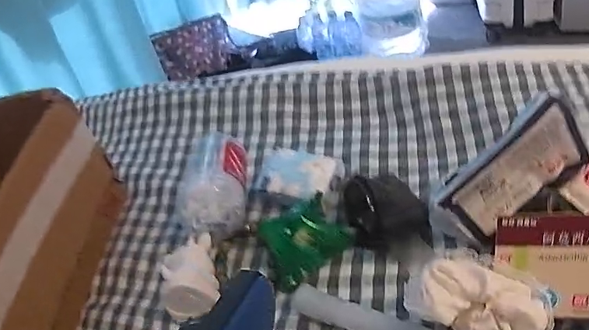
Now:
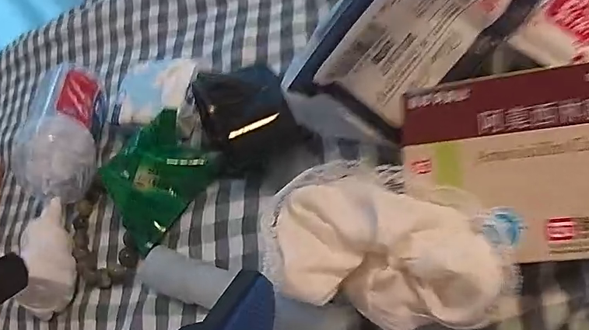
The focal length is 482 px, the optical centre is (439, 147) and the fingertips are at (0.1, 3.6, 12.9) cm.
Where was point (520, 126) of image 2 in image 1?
[565, 244]
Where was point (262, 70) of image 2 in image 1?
[395, 181]
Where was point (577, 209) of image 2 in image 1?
out of view
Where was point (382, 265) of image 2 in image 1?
[481, 308]
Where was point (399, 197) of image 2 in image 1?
[493, 273]
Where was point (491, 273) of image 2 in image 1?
[542, 317]
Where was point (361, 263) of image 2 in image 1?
[469, 307]
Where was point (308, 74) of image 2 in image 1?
[447, 197]
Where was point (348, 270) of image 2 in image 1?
[462, 309]
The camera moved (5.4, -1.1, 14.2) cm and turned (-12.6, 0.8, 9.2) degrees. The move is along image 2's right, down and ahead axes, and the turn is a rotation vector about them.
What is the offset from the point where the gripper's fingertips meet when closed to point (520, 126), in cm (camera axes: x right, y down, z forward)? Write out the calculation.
Same point in image 1: (565, 244)
Lens distortion: too large to triangulate
Depth by eye ~ 17.8 cm
Right of the camera = (x - centre x) * depth / focal length = (520 - 439) * 17.8 / 482 = 3.0 cm
Down from the camera = (y - centre y) * depth / focal length = (126 - 147) * 17.8 / 482 = -0.8 cm
Offset = (right, down, depth) - fingertips = (3.0, -0.8, 17.8) - (0.1, 3.6, 12.9) = (2.9, -4.4, 4.9) cm
Is that point where the fingertips would close? no
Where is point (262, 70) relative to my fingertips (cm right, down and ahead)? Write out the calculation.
Same point in image 1: (395, 181)
Lens distortion: too large to triangulate
Depth by eye ~ 24.8 cm
Right of the camera ~ -9.7 cm
Down from the camera ~ -4.2 cm
Offset = (right, down, depth) - fingertips = (-9.7, -4.2, 24.8) - (0.1, 3.6, 12.9) = (-9.8, -7.8, 11.9) cm
Is that point where the fingertips would close? no
